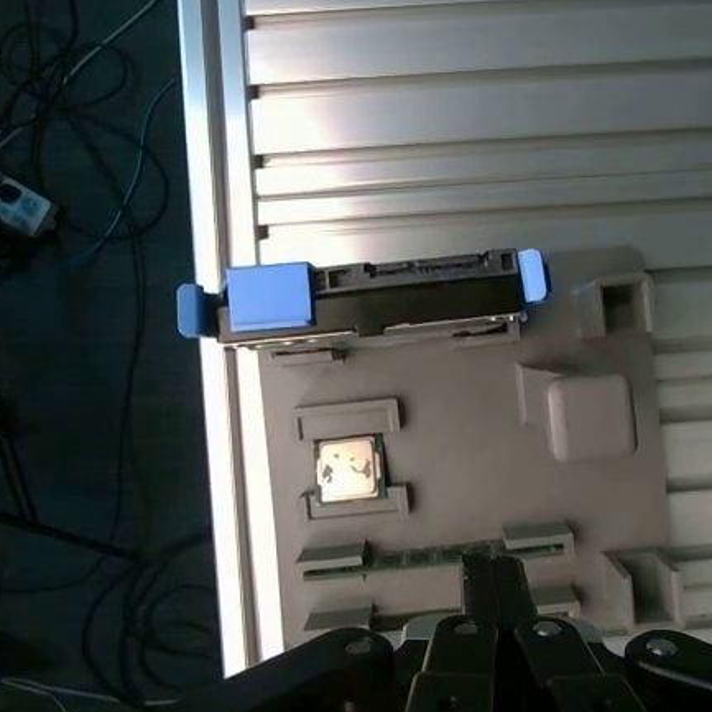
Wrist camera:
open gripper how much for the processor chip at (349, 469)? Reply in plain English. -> The span of the processor chip at (349, 469) from edge to edge is 3.4 cm.
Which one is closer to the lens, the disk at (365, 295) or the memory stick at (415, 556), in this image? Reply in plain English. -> Between the disk at (365, 295) and the memory stick at (415, 556), the one closer to the camera is the disk.
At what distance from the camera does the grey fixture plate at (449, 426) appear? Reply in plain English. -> The grey fixture plate at (449, 426) has a depth from the camera of 36.1 cm.
